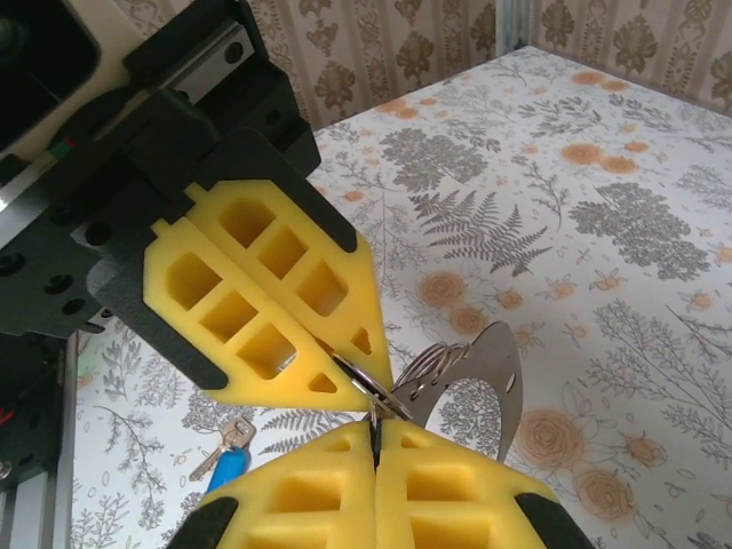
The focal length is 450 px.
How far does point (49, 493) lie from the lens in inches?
12.80

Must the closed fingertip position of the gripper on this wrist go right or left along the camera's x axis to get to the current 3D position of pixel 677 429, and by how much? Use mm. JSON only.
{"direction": "right", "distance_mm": 189}

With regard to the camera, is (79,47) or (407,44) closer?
(79,47)

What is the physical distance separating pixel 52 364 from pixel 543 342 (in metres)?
0.422

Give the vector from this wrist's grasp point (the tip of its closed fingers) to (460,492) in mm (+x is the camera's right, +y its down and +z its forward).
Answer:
(13, 0, -22)

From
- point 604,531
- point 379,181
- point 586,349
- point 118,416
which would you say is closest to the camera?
point 604,531

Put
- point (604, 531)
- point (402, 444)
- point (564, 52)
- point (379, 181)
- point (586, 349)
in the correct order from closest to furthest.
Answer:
point (402, 444)
point (604, 531)
point (586, 349)
point (379, 181)
point (564, 52)

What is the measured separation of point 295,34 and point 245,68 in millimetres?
566

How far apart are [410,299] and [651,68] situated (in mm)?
482

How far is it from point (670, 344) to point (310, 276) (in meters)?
0.309

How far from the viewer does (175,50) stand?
114mm

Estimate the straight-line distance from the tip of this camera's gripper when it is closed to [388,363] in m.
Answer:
0.020

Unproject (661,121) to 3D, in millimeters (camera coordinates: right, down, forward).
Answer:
(326, -170, 492)

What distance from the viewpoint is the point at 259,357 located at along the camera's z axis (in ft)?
0.343

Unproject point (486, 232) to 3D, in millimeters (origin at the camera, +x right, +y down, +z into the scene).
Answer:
(111, -39, 425)

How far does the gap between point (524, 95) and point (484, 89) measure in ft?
0.193

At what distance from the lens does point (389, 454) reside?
7.4 centimetres

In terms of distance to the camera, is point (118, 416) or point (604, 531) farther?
point (118, 416)

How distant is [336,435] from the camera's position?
3.26 inches

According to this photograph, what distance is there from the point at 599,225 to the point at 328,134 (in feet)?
1.226

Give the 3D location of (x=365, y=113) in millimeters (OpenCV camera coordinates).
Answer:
(-6, -231, 642)

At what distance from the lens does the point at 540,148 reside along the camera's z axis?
501 mm

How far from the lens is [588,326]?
0.333 meters

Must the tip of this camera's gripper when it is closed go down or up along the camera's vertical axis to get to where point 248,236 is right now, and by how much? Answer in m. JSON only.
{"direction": "up", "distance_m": 0.045}

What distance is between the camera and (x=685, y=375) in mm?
293

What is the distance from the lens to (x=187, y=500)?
0.985ft

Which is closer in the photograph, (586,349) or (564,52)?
(586,349)
